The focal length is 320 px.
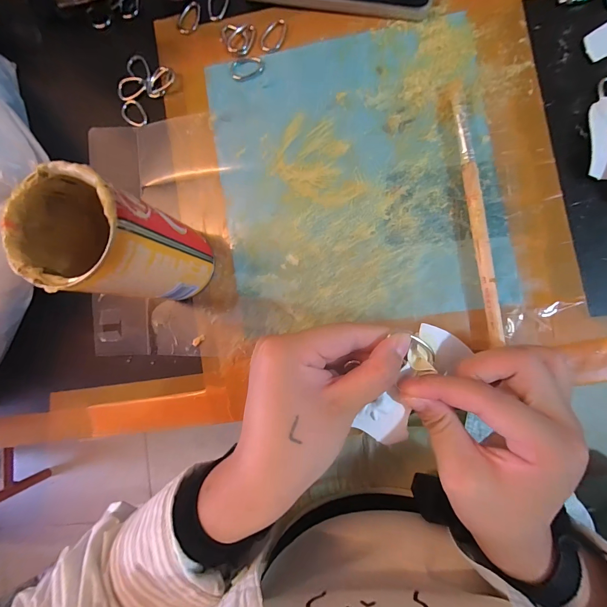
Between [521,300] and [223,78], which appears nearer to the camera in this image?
[521,300]

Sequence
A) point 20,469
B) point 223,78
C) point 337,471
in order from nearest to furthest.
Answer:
point 223,78 → point 337,471 → point 20,469

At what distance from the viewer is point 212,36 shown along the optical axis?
0.915 ft

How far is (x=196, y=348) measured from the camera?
0.881 feet

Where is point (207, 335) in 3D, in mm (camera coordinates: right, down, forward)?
(-81, 27, 268)

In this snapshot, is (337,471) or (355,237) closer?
(355,237)

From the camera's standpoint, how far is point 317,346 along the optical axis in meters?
0.17

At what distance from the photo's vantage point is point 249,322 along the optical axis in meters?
0.26

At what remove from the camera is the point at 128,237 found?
0.16 m

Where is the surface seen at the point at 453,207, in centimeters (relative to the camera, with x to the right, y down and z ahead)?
(11.9, -7.6, 24.9)

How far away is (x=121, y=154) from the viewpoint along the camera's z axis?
0.28 meters

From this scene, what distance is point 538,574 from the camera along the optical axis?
0.18 metres

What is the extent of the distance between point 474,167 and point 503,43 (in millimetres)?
108

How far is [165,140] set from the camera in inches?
11.04

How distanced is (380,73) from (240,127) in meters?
0.12

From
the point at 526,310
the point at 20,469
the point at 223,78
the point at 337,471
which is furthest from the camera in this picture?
the point at 20,469

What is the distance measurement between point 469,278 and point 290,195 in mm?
157

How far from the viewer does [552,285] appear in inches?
9.48

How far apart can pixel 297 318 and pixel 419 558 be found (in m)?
0.20

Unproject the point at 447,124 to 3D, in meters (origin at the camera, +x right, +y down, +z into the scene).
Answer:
(0.114, -0.142, 0.251)

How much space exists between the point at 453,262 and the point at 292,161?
15.4 cm

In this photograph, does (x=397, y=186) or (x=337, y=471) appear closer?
(x=397, y=186)

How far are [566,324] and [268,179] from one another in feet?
0.85
